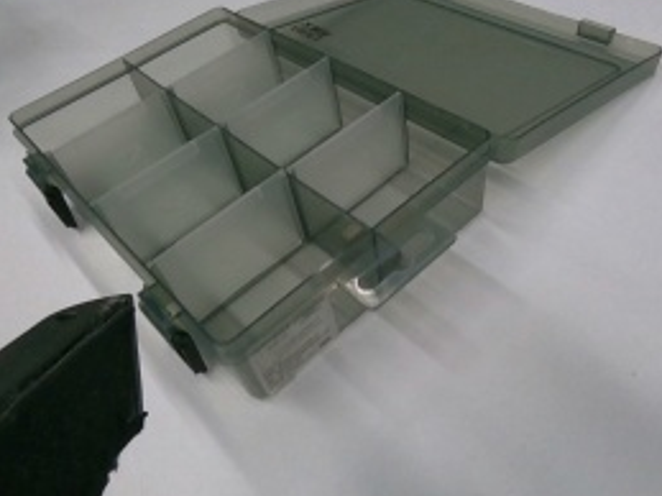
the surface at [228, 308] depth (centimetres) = 23
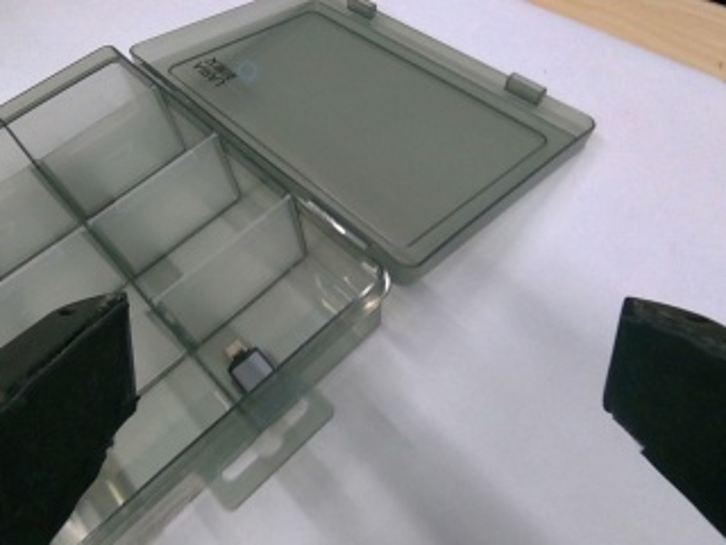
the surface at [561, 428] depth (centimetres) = 18
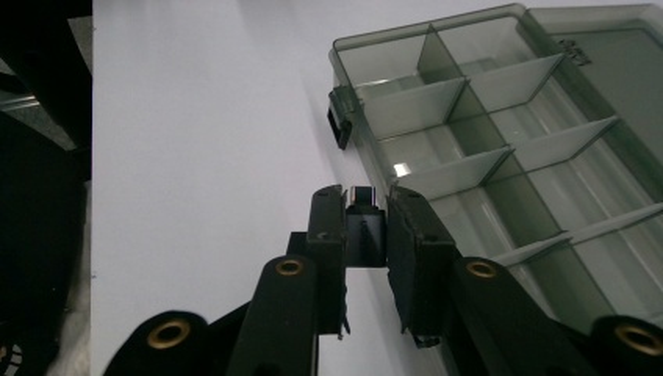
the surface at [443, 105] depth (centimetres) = 21
